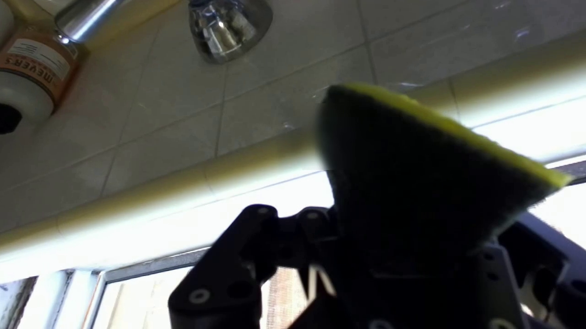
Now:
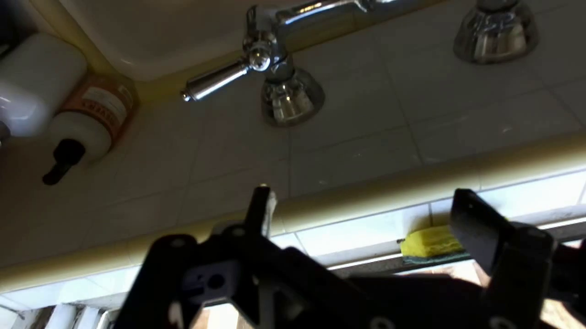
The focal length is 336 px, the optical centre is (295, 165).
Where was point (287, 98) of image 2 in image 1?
[220, 23]
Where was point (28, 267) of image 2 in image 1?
out of view
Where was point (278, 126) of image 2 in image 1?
[216, 63]
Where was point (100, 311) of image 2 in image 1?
[93, 273]
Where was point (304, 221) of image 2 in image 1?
[235, 185]
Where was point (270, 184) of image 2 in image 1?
[200, 139]
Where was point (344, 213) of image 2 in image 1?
[281, 171]
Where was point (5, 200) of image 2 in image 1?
out of view
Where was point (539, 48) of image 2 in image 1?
out of view
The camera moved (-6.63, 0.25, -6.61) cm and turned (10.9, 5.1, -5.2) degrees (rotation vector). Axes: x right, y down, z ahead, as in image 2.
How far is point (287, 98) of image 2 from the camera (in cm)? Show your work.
In image 1: (220, 23)
Lens distortion: small
With the camera's turn undone = (220, 23) rotated by (-10.9, -5.1, 5.2) degrees = (203, 84)
Disparity in x = 203 - 287 = -84 px
Pixels from centre = 203 - 295 = -92 px
Depth = (focal length * move right - pixels from centre * move ahead) / disparity = (336 * (-6.63) - (-92) * (-6.61)) / (-84) = (-2227.68 - 608.12) / (-84) = -2835.8 / (-84) = 33.8 cm
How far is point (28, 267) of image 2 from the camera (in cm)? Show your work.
In image 1: out of view, so can't triangulate
Depth: about 33.7 cm
